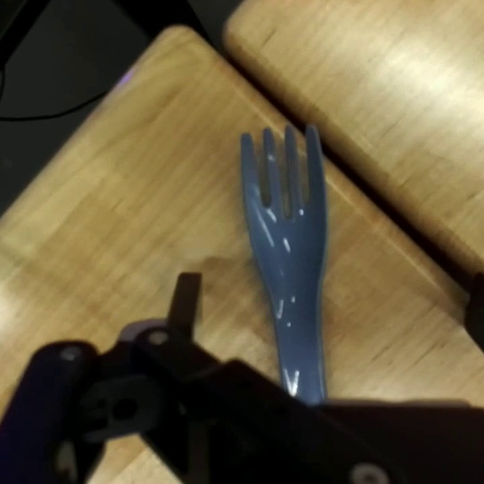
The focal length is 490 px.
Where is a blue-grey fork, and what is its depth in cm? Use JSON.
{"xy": [291, 269], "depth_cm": 15.9}
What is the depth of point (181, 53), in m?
0.169
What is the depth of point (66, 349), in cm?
10.6
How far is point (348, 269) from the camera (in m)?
0.165
